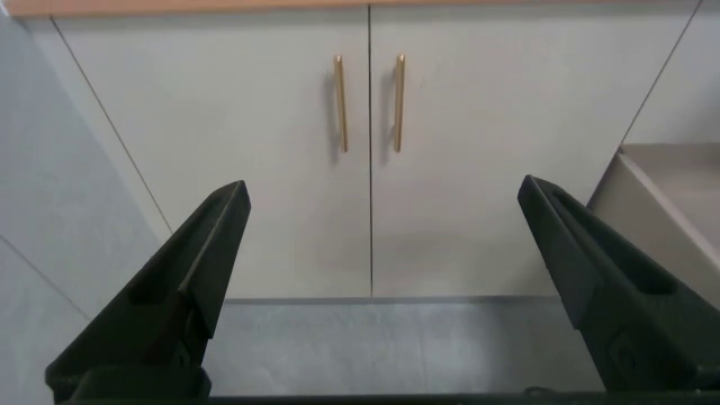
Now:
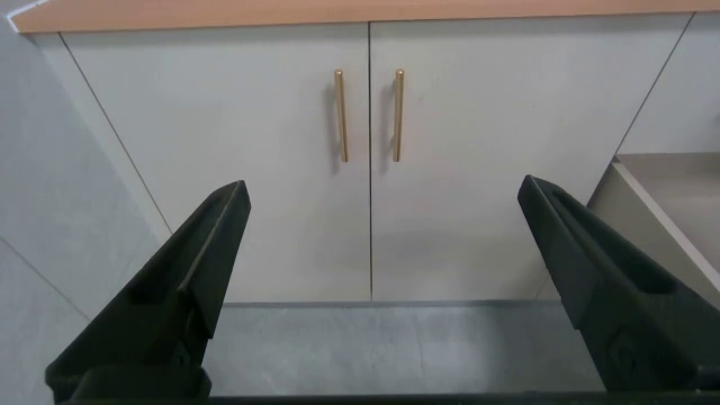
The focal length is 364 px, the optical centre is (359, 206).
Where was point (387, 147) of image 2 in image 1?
[388, 137]
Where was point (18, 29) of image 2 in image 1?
[9, 13]
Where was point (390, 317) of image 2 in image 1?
[391, 314]
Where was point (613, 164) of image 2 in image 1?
[619, 155]
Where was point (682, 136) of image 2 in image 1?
[688, 126]
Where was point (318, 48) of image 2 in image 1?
[317, 34]
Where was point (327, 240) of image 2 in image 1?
[327, 234]
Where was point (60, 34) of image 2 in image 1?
[52, 18]
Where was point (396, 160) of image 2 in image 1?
[397, 150]
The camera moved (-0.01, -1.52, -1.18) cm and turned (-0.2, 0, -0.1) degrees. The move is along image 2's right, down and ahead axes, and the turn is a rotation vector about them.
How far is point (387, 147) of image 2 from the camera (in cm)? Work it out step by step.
Same point in image 1: (388, 137)
Lens distortion: small
Without the rotation = (388, 137) rotated by (0.2, 0, 0.1) degrees = (388, 136)
Parallax in y = 136 - 147 = -11 px
Pixels from centre = 136 - 206 = -70 px
Depth = (focal length * move down - pixels from centre * move ahead) / parallax = (364 * (-1.52) - (-70) * (-1.18)) / (-11) = (-553.28 - 82.6) / (-11) = -635.88 / (-11) = 57.8 cm
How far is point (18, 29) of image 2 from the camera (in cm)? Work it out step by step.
Same point in image 1: (9, 13)
Lens distortion: too large to triangulate
Depth by eye: about 42.4 cm
